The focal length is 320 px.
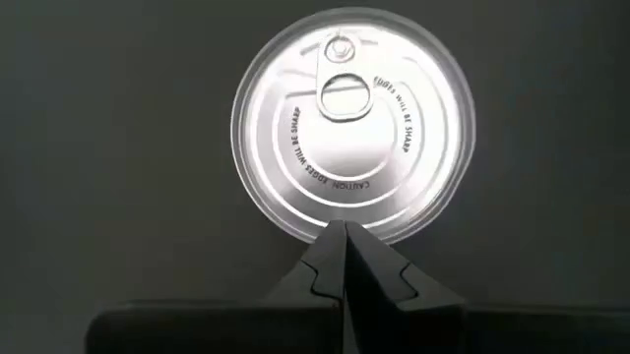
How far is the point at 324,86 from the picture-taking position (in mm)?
126

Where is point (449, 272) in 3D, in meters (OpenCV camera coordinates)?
(0.056, 0.039, 0.135)

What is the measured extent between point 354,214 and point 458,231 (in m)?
0.05

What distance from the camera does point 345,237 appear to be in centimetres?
9.1

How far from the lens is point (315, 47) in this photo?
0.421 ft

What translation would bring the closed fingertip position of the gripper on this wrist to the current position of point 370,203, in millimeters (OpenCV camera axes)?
(10, -10, 14)

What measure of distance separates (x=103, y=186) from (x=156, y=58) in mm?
71

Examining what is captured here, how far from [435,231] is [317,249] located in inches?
3.03

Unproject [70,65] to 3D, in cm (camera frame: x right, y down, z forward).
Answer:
(-13.3, -6.2, 17.1)

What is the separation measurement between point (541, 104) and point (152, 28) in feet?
0.66

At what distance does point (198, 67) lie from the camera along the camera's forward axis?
0.16 m

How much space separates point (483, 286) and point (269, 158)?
0.10 meters

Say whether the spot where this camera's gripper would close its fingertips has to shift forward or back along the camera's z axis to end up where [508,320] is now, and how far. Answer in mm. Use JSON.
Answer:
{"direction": "back", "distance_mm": 74}

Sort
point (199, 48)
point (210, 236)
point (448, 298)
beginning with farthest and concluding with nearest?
point (199, 48) > point (210, 236) > point (448, 298)

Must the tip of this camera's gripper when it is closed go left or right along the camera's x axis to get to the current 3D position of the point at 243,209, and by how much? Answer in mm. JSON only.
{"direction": "left", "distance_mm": 44}

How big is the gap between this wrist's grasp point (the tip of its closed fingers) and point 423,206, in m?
0.03

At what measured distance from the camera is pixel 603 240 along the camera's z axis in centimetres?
13.3

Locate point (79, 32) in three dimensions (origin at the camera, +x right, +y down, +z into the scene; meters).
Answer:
(-0.131, -0.081, 0.175)

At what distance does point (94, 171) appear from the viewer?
0.16 meters

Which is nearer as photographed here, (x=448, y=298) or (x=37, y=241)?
(x=448, y=298)

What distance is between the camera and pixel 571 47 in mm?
152

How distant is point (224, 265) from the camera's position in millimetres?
142

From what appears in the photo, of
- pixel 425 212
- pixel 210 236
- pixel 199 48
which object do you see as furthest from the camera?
pixel 199 48

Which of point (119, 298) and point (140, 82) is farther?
point (140, 82)

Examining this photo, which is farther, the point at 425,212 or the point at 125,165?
the point at 125,165

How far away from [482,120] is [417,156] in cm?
4.8

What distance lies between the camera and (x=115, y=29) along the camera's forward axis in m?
0.17
